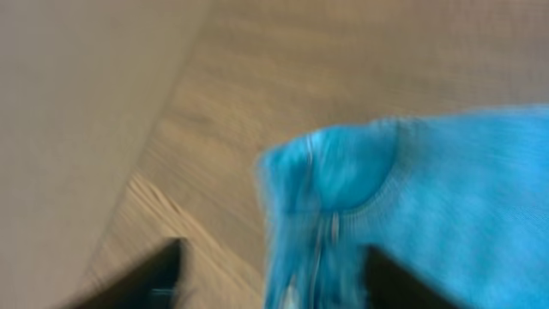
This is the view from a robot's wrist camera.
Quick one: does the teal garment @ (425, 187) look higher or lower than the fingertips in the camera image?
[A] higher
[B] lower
A
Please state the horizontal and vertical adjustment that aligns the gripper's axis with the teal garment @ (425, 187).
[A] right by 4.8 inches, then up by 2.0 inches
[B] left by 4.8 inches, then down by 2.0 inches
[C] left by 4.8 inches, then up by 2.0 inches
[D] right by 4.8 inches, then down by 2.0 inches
D
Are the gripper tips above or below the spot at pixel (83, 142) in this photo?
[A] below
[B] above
A
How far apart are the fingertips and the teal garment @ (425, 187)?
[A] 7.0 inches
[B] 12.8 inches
A
